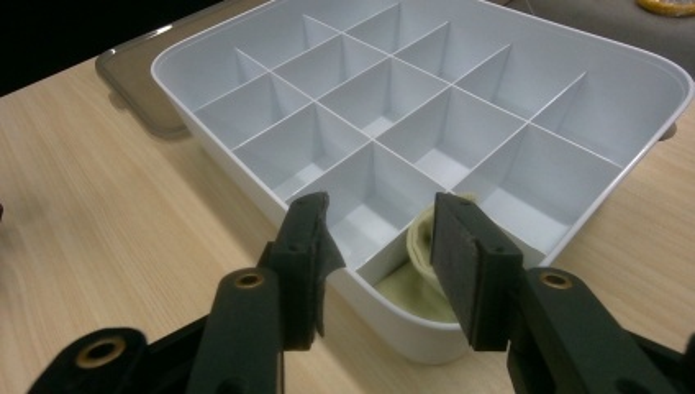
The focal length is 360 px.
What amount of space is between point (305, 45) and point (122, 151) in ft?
0.674

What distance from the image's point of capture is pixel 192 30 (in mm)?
477

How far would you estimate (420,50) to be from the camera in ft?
1.048

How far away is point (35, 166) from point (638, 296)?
1.620ft

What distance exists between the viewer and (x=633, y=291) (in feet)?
0.698

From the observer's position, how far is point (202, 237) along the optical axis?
0.267m

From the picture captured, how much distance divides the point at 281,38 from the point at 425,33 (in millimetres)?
139

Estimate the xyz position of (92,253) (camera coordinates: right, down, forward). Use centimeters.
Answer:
(-19.3, 4.3, 26.8)

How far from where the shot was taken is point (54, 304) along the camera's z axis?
244 millimetres

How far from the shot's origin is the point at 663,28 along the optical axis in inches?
53.41

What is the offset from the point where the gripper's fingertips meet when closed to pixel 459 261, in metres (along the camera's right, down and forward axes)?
(0.017, 0.008, -0.032)

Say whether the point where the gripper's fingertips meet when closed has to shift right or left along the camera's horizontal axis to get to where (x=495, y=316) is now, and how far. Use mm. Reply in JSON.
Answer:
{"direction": "right", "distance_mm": 21}

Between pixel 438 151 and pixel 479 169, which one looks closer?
pixel 479 169

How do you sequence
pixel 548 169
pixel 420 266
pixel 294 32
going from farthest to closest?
1. pixel 294 32
2. pixel 548 169
3. pixel 420 266

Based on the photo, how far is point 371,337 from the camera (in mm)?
210

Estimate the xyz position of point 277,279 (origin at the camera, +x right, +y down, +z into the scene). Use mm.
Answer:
(-13, 16, 69)

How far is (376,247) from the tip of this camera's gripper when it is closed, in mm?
136

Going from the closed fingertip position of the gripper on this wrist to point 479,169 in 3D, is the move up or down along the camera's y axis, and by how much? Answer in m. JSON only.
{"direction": "up", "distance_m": 0.023}

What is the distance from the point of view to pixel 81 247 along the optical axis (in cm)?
27.2

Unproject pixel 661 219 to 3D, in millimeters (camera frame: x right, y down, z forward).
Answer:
(214, 15, 241)

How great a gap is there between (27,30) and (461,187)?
64.5 cm

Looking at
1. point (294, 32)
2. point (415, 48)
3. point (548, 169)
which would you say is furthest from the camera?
point (294, 32)

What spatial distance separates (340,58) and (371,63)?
0.037 m

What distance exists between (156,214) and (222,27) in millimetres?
166

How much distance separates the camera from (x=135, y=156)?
1.086ft

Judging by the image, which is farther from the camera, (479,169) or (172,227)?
(172,227)

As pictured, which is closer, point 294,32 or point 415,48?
point 415,48
